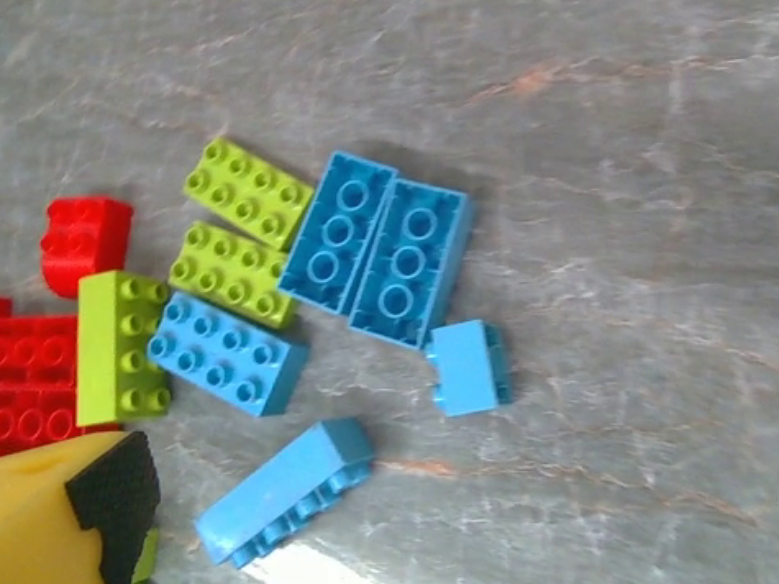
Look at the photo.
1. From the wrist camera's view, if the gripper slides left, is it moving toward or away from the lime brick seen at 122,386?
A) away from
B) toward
B)
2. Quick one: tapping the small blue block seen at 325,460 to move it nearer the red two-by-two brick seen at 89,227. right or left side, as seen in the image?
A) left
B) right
B)
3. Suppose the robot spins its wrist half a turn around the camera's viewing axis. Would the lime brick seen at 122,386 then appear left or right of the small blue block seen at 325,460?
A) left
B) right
B)
